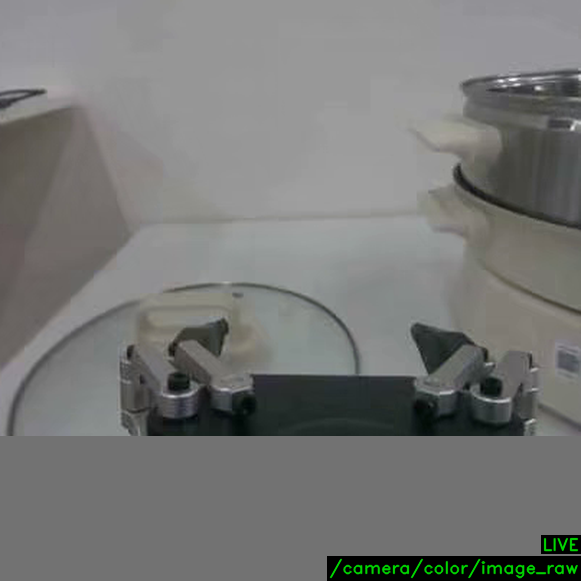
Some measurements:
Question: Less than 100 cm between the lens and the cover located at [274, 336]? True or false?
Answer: true

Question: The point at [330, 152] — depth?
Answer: about 70.3 cm

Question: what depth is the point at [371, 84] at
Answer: about 66.8 cm

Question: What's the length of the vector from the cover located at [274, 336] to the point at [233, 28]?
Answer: about 43.2 cm

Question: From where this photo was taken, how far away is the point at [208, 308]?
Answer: about 39.9 cm

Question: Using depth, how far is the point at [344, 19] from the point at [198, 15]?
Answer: about 20.1 cm

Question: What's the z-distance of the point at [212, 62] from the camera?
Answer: about 67.4 cm

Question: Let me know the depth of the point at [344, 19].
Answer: about 64.4 cm

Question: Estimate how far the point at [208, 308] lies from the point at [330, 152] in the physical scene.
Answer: about 37.3 cm

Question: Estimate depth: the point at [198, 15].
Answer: about 65.5 cm

